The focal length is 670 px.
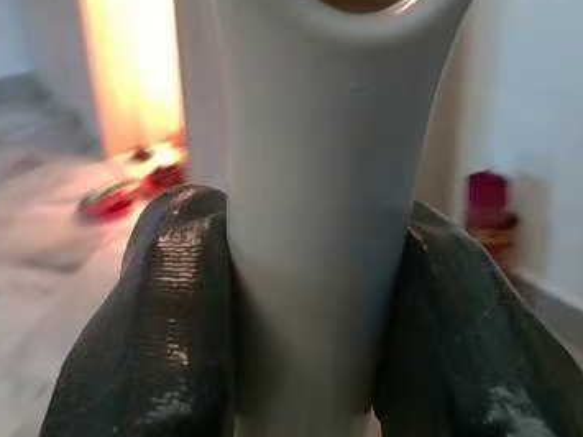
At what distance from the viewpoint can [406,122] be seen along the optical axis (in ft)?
0.210

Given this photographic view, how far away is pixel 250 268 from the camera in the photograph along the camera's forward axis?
7.3 centimetres

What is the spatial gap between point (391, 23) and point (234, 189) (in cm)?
2.5

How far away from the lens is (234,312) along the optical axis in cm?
7.7

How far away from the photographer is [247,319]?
76mm

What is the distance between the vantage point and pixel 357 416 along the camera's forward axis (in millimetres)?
88

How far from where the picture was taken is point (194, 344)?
0.196 ft

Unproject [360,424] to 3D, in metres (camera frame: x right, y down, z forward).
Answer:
(0.009, 0.027, 0.089)

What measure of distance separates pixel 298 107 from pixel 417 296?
0.96 inches

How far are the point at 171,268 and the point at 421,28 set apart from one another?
33 millimetres

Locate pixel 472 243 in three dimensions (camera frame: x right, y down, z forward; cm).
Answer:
(2.2, 0.3, 8.3)

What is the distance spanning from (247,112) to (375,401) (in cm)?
4.2

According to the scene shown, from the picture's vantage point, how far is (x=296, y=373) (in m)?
0.079

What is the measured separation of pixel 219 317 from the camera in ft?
0.209

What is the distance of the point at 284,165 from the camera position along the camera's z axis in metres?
0.065

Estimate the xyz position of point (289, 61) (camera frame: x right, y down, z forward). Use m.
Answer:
(0.000, -0.015, 0.061)
